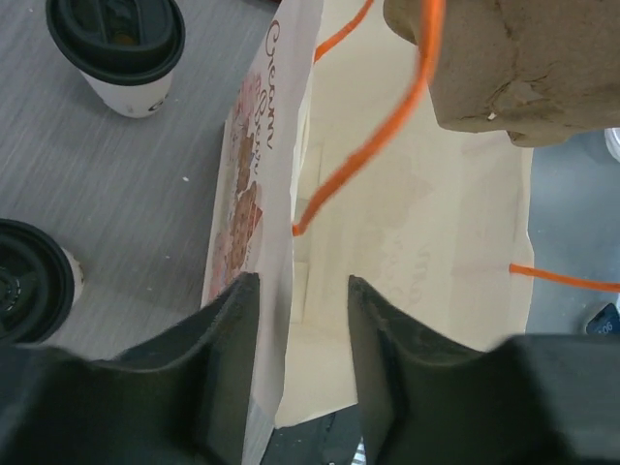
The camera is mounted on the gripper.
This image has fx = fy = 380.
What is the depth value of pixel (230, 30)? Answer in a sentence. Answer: Pixel (230, 30) is at a depth of 41.3 cm.
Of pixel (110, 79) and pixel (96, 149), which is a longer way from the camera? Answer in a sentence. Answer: Between pixel (110, 79) and pixel (96, 149), the one lying at greater depth is pixel (96, 149).
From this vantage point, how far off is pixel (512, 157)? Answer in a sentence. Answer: Measured from the camera, pixel (512, 157) is 20.8 cm away.
